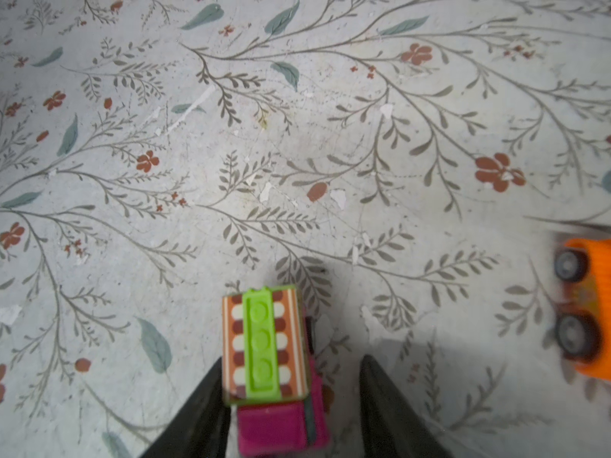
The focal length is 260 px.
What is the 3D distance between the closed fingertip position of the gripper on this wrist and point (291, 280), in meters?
0.032

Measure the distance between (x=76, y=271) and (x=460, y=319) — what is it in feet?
0.592

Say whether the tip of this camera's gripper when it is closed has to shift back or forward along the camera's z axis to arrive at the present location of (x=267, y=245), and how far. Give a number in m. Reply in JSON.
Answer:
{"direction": "forward", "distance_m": 0.024}

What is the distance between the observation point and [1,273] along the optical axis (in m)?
0.136

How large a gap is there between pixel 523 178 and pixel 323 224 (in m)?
0.088

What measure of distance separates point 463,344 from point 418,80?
4.73 inches

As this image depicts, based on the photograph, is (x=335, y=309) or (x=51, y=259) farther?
(x=51, y=259)

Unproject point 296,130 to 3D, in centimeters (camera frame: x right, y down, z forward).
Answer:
(-0.6, -5.0, 13.8)

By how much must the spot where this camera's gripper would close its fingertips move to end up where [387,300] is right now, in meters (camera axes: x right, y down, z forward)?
(0.037, -0.021, 0.010)

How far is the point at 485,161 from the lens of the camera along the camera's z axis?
0.388 feet

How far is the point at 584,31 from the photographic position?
0.132 m

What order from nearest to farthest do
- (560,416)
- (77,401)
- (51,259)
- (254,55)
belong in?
(560,416) < (77,401) < (51,259) < (254,55)

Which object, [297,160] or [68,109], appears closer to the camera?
[297,160]

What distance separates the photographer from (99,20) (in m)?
0.199

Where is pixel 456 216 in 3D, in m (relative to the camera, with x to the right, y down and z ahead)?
(0.065, -0.005, 0.112)

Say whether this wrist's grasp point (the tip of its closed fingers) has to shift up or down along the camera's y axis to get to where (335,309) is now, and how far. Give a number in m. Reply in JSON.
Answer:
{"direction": "up", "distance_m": 0.017}

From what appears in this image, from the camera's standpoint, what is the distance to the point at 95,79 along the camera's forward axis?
176 mm

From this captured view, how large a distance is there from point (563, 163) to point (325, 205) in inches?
4.02

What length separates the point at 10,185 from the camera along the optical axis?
15.6 centimetres

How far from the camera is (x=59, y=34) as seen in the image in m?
0.201

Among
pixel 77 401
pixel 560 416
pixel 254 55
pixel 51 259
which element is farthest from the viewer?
pixel 254 55

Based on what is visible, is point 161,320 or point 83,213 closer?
point 161,320

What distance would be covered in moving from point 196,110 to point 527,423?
200mm

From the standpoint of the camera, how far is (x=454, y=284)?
10.4 cm

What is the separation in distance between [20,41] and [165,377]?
29.7 centimetres

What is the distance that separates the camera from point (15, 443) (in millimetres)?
108

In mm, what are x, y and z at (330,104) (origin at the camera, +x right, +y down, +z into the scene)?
(13, -65, 140)
